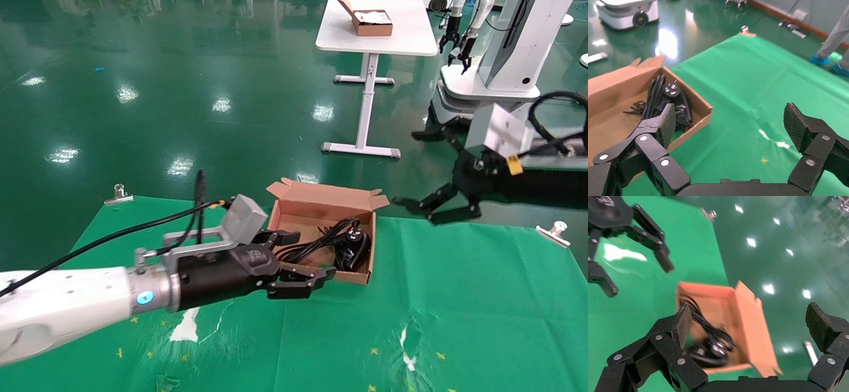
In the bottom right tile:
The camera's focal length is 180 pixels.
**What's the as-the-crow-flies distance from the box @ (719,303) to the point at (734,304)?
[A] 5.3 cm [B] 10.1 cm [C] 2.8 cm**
[A]

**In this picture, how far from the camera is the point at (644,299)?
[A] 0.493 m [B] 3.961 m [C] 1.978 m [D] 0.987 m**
[A]

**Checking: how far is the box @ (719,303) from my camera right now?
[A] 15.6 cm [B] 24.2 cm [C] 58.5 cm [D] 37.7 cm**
[C]

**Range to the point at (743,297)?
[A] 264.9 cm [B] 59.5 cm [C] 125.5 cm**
[B]

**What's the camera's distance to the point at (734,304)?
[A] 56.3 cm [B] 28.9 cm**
[A]

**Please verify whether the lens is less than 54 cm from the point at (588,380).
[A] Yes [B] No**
[A]

